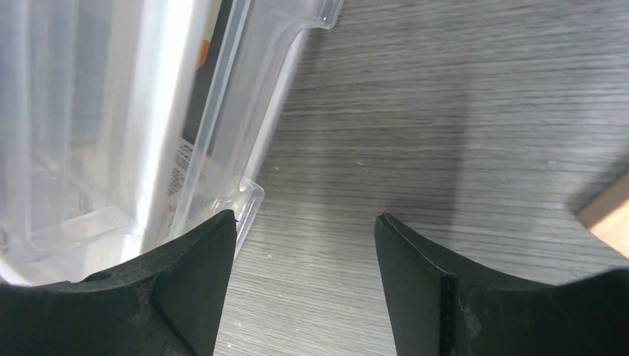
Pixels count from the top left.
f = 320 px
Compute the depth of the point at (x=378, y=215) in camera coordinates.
15.1 cm

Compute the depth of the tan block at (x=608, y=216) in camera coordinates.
10.5 cm

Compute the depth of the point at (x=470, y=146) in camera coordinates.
12.8 cm

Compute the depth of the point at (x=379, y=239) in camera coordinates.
14.2 cm

